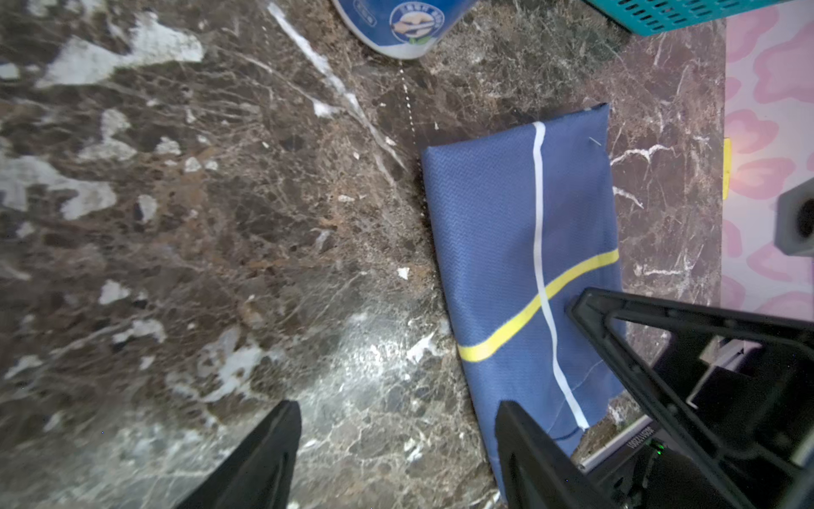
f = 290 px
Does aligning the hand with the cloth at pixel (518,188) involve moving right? yes
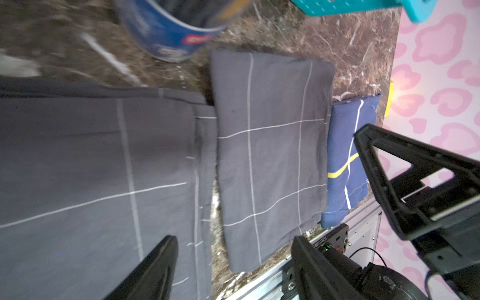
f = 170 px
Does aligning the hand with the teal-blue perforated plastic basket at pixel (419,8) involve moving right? yes
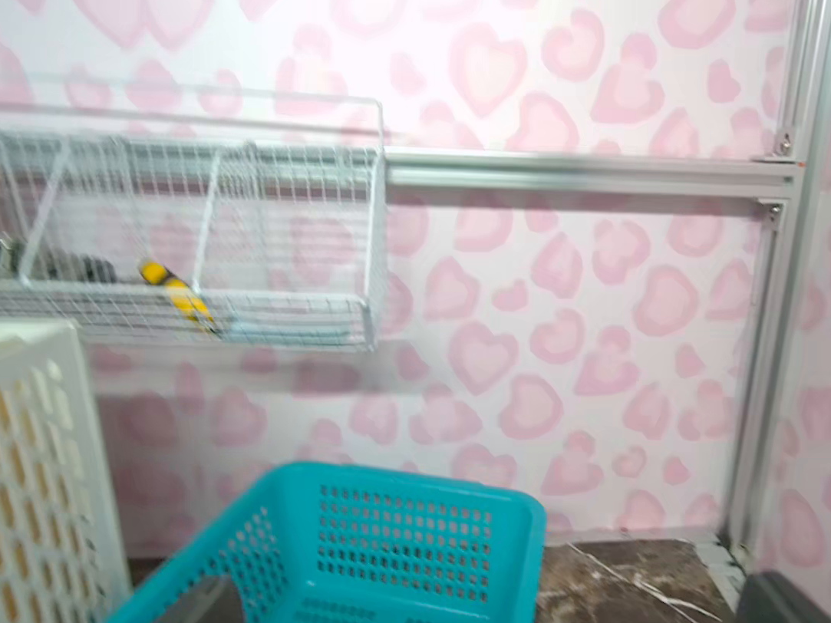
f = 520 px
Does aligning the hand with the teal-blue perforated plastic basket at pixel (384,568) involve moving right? no
